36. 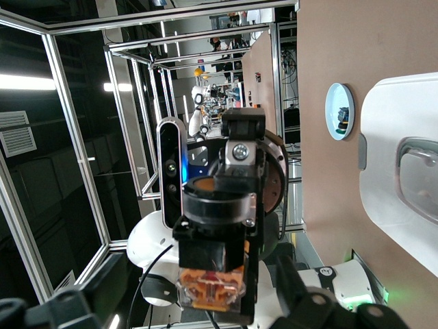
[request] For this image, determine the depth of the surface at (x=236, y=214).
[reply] Roughly 0.195 m
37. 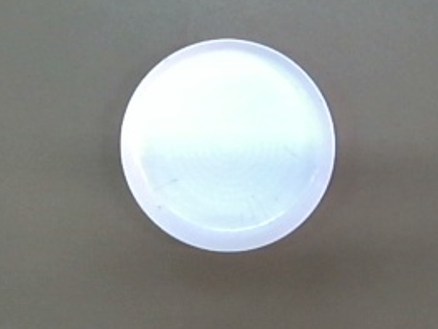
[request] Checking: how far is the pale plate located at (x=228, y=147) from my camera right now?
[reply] Roughly 0.565 m
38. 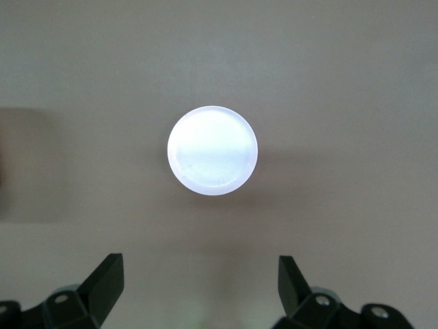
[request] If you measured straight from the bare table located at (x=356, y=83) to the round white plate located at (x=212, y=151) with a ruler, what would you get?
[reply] Roughly 0.320 m
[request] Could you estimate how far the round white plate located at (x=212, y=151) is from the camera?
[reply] Roughly 0.553 m
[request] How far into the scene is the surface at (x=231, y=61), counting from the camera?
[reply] Roughly 0.522 m
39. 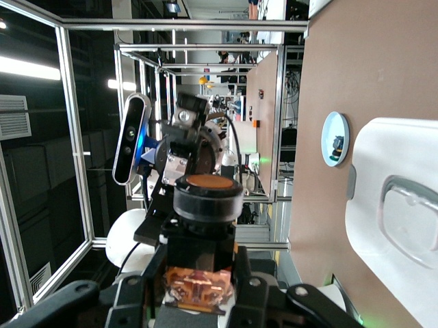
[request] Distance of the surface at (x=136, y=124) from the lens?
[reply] Roughly 0.335 m
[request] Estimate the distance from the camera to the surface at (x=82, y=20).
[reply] Roughly 1.224 m
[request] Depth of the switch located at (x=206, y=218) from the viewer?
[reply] Roughly 0.124 m
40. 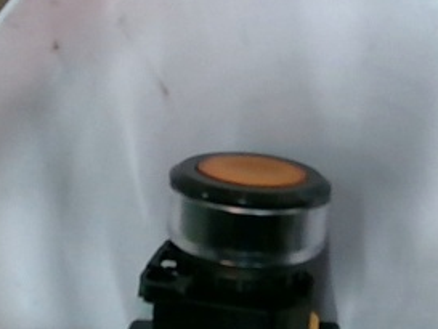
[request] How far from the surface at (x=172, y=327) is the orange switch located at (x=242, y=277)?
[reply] Roughly 0.019 m
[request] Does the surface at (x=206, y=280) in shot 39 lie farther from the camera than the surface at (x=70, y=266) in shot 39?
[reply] No
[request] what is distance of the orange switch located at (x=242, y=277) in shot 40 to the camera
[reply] Roughly 0.126 m
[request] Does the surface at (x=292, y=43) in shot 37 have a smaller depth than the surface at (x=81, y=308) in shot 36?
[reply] No
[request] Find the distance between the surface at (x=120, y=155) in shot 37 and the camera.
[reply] Roughly 0.581 m
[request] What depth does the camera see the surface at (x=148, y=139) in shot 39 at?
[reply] Roughly 0.341 m
